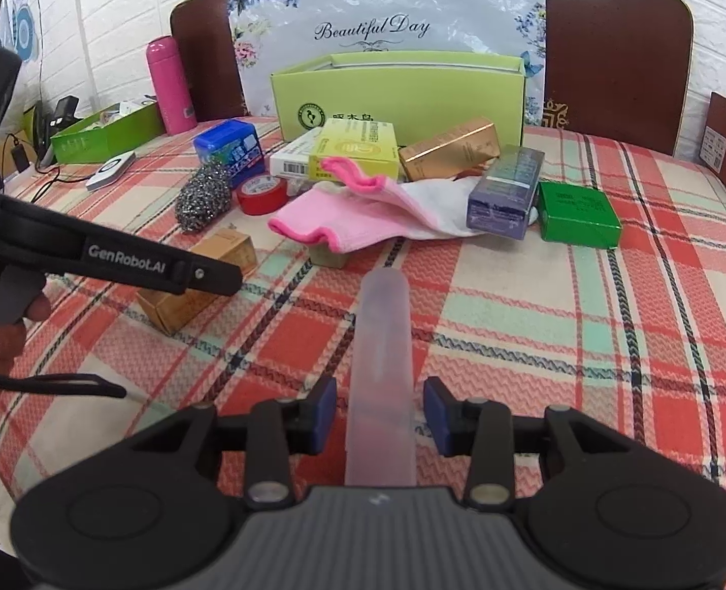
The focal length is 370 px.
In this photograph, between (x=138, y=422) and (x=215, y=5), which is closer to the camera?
(x=138, y=422)

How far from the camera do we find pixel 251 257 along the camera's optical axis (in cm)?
24.3

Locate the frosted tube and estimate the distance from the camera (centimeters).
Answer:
(382, 369), 14.3 centimeters

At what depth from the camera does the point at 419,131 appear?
1.196ft

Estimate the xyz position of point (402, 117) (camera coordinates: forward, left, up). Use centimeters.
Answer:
(36.0, -4.0, 18.4)

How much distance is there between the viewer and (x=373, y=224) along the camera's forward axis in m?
0.216

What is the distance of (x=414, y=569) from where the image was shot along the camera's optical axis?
4.0 cm

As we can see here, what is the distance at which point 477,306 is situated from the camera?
20.8cm

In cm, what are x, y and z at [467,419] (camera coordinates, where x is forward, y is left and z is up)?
(9.4, -2.8, -3.3)

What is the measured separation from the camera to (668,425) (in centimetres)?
13.2

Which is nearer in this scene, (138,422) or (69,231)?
(69,231)

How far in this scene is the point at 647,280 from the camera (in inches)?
8.10

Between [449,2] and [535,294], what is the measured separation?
1.360 ft

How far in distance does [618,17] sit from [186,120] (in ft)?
2.360

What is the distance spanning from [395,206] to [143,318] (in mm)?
181

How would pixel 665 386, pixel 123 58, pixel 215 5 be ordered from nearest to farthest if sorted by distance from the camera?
pixel 665 386
pixel 215 5
pixel 123 58

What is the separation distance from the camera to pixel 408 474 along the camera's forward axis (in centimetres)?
11.1

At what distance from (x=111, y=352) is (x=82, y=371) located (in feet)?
0.086
